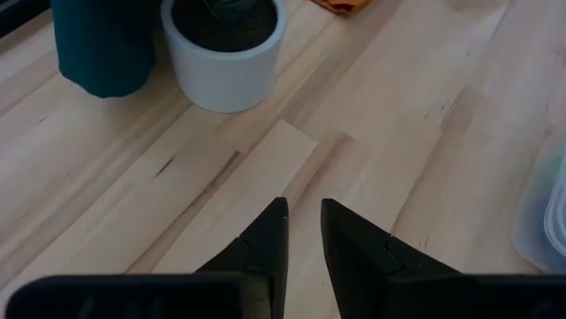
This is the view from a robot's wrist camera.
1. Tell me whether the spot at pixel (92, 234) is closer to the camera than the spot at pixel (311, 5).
yes
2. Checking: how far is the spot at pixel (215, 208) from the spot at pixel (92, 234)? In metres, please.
0.093 m or so.
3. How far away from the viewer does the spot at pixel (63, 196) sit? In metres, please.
Roughly 0.232 m from the viewpoint.
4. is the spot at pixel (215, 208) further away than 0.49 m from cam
no
